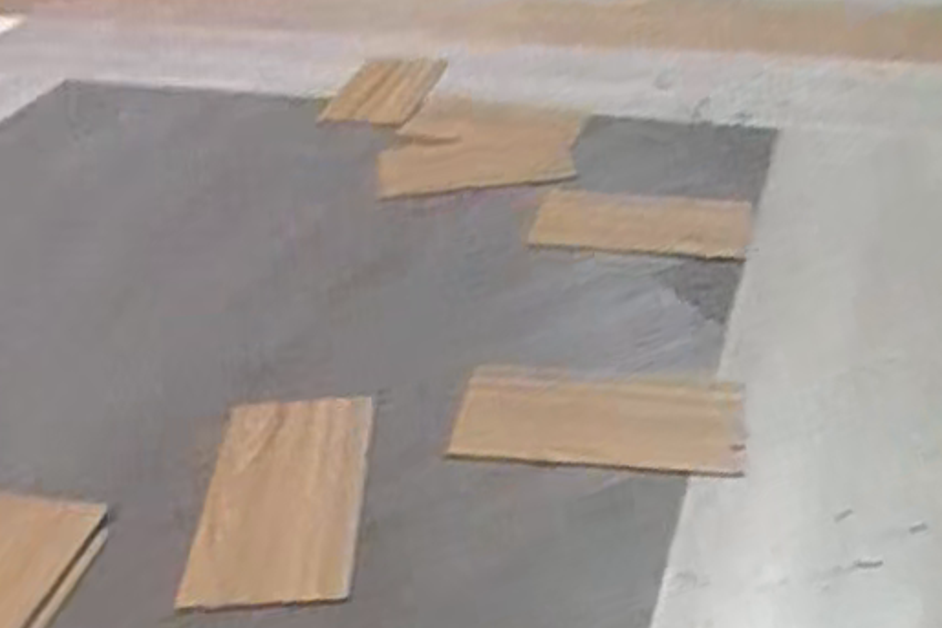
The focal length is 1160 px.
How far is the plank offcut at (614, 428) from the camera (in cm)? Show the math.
Endpoints: (457, 411), (745, 430)
Actual size ~ 29.6 cm
Apparent size = sqrt((745 - 457)**2 + (430 - 411)**2) = 289 px
Depth = focal length * actual size / apparent size = 1160 * 29.6 / 289 = 118.8 cm
